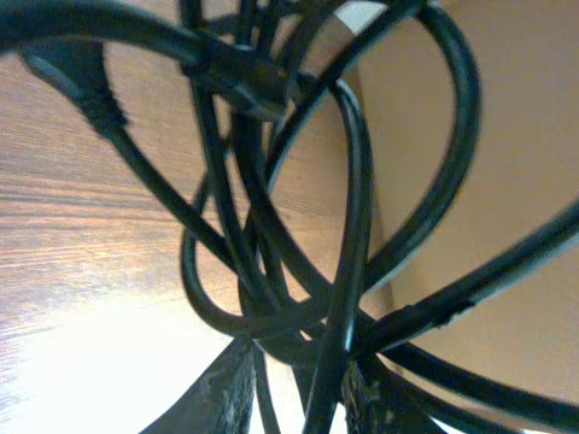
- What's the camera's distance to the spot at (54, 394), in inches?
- around 11 inches
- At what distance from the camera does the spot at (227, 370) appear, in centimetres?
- around 7 centimetres
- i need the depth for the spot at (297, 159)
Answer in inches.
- around 23 inches
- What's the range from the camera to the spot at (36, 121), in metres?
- around 0.29 metres
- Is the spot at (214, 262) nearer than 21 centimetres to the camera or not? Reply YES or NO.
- NO
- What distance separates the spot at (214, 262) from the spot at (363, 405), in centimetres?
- around 35 centimetres
